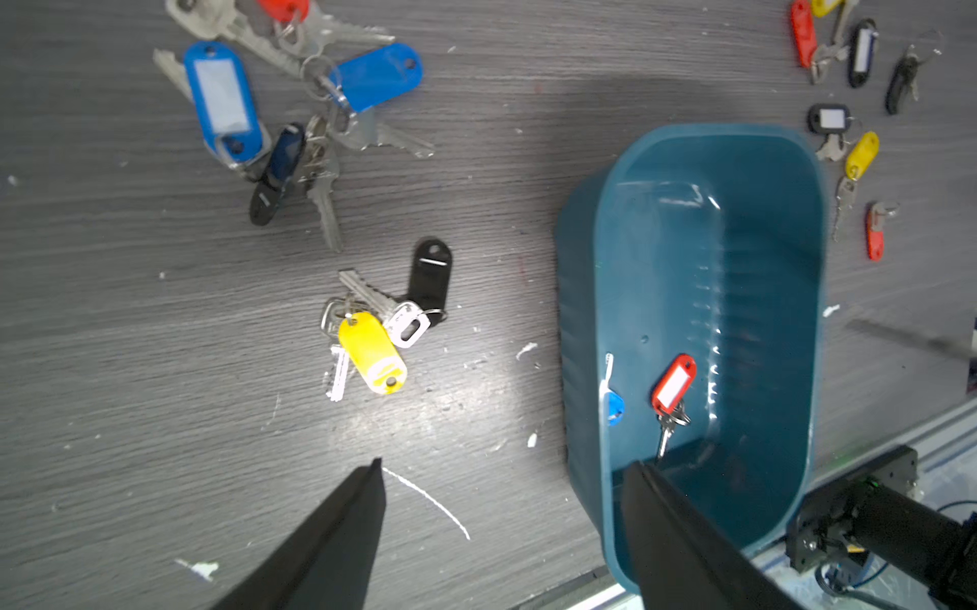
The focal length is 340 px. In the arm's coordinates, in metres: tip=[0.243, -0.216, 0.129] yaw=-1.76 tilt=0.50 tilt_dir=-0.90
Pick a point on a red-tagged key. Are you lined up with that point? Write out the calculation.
Red-tagged key: pixel (677, 379)
Where the gripper would land: (430, 365)
Gap right in the picture ~ 0.183 m
Gap up in the picture ~ -0.027 m
Picture right, in the arm's axes = (cos(yaw), sin(yaw)) = (cos(-1.76), sin(-1.76)) = (-0.188, -0.982)
Picture up, in the arm's axes = (-sin(yaw), cos(yaw)) = (0.982, -0.188)
Move = gap right * picture right + gap up * picture up = 0.183 * (-0.188, -0.982) + (-0.027) * (0.982, -0.188) = (-0.061, -0.175) m
Target = tip + move = (0.243, -0.216) + (-0.061, -0.175) = (0.182, -0.391) m
Distance to move = sqrt((-0.061)**2 + (-0.175)**2) = 0.185 m
Lined up (within 0.02 m)? 0.185 >= 0.02, so no
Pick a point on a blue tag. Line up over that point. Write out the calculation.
Blue tag: pixel (384, 72)
Where the gripper would land: (430, 365)
Gap right in the picture ~ -0.022 m
Gap up in the picture ~ 0.147 m
Picture right, in the arm's axes = (cos(yaw), sin(yaw)) = (cos(-1.76), sin(-1.76)) = (-0.188, -0.982)
Picture up, in the arm's axes = (-sin(yaw), cos(yaw)) = (0.982, -0.188)
Move = gap right * picture right + gap up * picture up = -0.022 * (-0.188, -0.982) + 0.147 * (0.982, -0.188) = (0.148, -0.006) m
Target = tip + move = (0.243, -0.216) + (0.148, -0.006) = (0.391, -0.222) m
Distance to move = sqrt(0.148**2 + (-0.006)**2) = 0.148 m
Lined up before the move (within 0.02 m)? 0.148 >= 0.02, so no
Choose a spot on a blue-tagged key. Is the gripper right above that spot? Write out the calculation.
Blue-tagged key: pixel (215, 70)
Where the gripper would land: (430, 365)
Gap right in the picture ~ -0.095 m
Gap up in the picture ~ 0.138 m
Picture right, in the arm's axes = (cos(yaw), sin(yaw)) = (cos(-1.76), sin(-1.76)) = (-0.188, -0.982)
Picture up, in the arm's axes = (-sin(yaw), cos(yaw)) = (0.982, -0.188)
Move = gap right * picture right + gap up * picture up = -0.095 * (-0.188, -0.982) + 0.138 * (0.982, -0.188) = (0.153, 0.067) m
Target = tip + move = (0.243, -0.216) + (0.153, 0.067) = (0.396, -0.149) m
Distance to move = sqrt(0.153**2 + 0.067**2) = 0.167 m
Lined up (within 0.02 m)? 0.167 >= 0.02, so no
